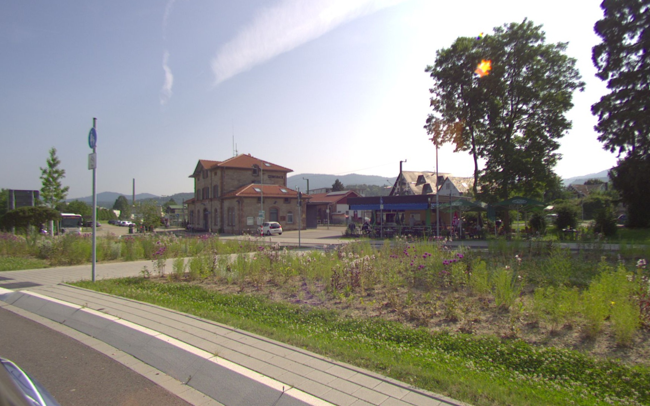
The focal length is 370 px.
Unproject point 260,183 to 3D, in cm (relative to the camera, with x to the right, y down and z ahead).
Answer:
(-880, -256, 5121)

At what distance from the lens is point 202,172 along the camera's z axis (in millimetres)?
56001

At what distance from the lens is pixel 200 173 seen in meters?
57.0

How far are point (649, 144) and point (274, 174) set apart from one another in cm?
4112

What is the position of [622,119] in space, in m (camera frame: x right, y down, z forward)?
(21.85, -5.99, 27.07)

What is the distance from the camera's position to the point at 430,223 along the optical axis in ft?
110

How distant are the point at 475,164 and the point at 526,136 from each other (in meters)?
4.85

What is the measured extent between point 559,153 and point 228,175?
37.9 m

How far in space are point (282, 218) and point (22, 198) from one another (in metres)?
33.3

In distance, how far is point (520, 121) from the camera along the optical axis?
28822 millimetres

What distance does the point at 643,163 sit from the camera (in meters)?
28.1

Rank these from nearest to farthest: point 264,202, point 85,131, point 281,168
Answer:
point 85,131 < point 264,202 < point 281,168

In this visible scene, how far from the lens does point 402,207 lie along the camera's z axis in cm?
3229

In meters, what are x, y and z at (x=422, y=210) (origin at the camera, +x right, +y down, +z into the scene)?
(8.94, 0.67, 33.96)

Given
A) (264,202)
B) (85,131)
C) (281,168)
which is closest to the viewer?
(85,131)

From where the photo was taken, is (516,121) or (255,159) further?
(255,159)

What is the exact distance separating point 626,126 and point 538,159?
938cm

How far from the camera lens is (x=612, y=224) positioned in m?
27.4

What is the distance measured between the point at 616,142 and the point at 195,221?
5430cm

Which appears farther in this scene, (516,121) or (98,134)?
(516,121)

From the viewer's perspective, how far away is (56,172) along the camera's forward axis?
28.1 metres

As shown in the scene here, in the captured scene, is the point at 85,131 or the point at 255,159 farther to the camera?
the point at 255,159

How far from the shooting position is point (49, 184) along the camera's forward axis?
1101 inches
